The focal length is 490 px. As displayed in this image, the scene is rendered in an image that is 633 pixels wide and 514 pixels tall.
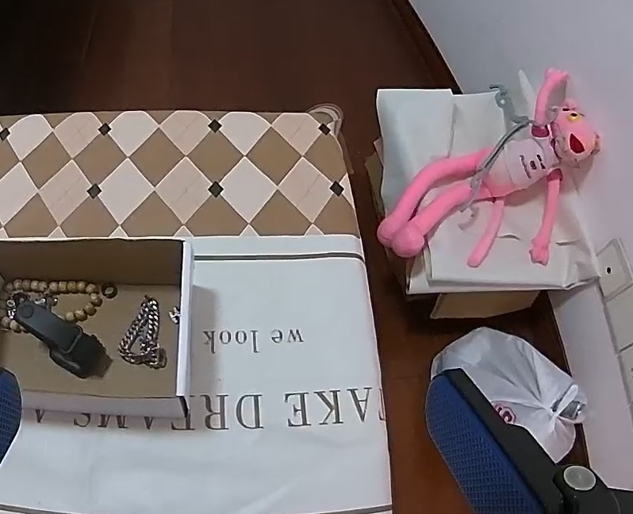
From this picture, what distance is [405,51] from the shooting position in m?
1.392

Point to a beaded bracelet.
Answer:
(59,288)

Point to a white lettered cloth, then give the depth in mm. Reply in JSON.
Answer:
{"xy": [289, 439], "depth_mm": 364}

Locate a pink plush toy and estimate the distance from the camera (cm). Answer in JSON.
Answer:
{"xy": [504, 177], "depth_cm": 82.1}

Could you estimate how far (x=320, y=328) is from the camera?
415 mm

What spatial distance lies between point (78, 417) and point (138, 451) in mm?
55

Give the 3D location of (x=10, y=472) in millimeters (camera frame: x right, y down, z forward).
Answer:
(-229, 175, 300)

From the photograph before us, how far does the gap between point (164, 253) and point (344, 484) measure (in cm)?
23.0

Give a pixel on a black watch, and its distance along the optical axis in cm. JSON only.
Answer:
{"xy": [59, 339], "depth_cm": 31.7}

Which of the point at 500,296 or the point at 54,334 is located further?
the point at 500,296

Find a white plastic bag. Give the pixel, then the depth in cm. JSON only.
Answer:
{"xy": [519, 391], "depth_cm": 73.1}

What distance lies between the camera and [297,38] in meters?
1.336

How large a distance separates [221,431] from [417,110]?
0.752 meters

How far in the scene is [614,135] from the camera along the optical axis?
0.692 meters

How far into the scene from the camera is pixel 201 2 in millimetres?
1363

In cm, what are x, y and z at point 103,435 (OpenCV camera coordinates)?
(-15.9, 14.1, 33.4)

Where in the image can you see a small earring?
(174, 315)

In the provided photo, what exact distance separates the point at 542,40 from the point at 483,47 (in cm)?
23.4

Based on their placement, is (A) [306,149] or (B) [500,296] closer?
(A) [306,149]

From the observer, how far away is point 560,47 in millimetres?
781

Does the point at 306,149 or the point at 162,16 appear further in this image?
the point at 162,16

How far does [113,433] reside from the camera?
33.7 cm

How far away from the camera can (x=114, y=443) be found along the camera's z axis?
334 mm
